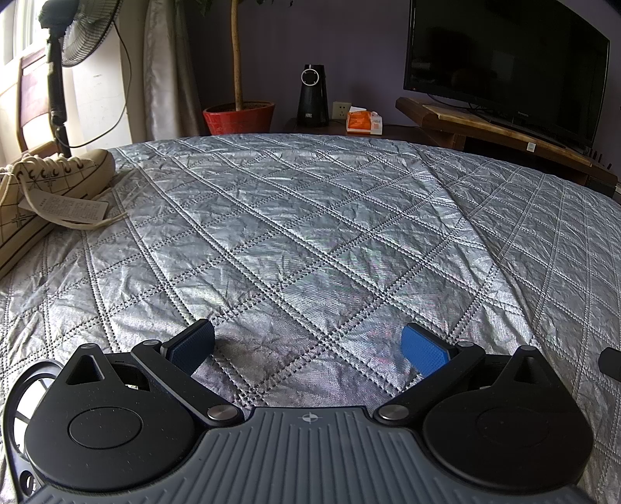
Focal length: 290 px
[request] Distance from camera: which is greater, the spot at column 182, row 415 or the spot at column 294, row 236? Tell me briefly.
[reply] It would be the spot at column 294, row 236.
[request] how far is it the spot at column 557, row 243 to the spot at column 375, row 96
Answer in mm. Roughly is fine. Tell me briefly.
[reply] Just about 1169 millimetres.
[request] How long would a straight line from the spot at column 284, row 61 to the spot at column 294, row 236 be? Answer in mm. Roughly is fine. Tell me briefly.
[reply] It comes to 1211 millimetres.
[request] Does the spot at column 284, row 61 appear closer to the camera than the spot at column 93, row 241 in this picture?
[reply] no
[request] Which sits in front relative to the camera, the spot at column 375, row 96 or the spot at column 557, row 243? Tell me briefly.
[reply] The spot at column 557, row 243.
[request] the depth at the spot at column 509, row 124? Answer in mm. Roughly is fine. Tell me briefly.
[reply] Around 873 millimetres.
